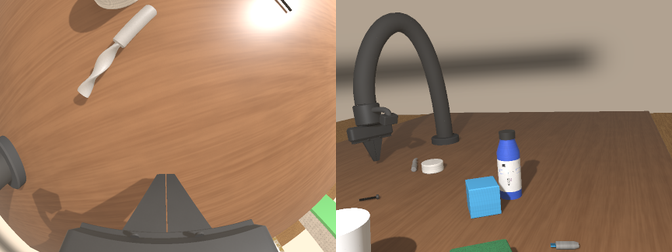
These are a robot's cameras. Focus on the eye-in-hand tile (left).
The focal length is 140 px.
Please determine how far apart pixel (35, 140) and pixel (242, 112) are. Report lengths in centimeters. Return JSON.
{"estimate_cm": 23.1}
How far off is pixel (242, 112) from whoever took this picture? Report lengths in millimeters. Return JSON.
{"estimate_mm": 119}
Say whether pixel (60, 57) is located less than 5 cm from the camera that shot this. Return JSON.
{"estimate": false}
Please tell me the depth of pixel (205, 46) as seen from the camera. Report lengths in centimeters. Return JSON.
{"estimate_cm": 10.2}
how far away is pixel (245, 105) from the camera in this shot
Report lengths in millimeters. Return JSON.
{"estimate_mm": 117}
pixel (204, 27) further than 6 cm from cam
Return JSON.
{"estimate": true}
